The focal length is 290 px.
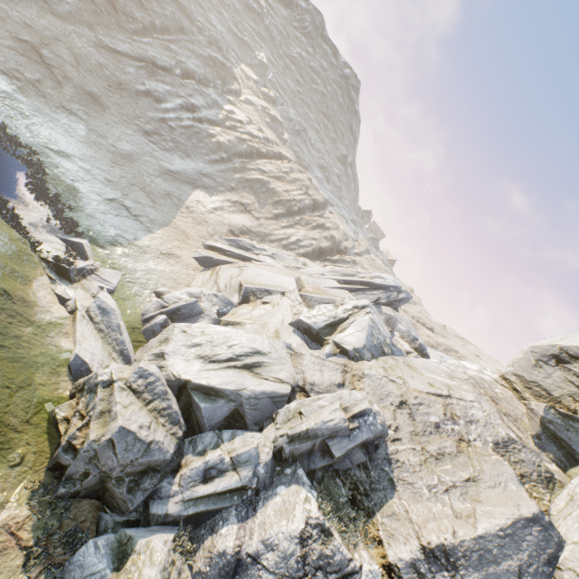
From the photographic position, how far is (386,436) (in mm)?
11273

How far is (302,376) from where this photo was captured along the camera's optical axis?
43.8ft

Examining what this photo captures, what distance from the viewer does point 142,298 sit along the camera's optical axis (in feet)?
51.7

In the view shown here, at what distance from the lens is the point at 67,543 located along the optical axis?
7020 mm

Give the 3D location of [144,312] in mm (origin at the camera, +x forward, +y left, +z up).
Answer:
(15023, 7535, -1197)

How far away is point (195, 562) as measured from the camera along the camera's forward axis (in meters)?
7.57

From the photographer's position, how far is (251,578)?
7430 millimetres

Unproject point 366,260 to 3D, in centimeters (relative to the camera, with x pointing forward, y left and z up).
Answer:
(4619, -1234, 469)

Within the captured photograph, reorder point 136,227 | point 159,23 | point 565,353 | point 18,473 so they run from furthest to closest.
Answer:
1. point 159,23
2. point 136,227
3. point 565,353
4. point 18,473

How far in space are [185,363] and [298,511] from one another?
636 cm

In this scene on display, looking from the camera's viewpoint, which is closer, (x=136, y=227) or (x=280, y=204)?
(x=136, y=227)

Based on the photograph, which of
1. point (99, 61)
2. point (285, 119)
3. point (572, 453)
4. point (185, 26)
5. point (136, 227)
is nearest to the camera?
point (572, 453)

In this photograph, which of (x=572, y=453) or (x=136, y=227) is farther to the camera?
(x=136, y=227)

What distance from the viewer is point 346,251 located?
42.1 metres

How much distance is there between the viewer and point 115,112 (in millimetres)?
24484

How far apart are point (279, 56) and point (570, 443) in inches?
3448

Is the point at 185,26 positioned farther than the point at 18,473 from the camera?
Yes

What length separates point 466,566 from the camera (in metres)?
8.00

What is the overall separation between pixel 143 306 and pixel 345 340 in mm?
10923

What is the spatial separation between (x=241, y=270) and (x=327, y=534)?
17087 mm

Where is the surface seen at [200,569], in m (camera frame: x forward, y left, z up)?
(7.48, 2.30, -7.24)

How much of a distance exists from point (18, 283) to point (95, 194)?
1038cm

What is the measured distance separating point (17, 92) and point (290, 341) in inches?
886
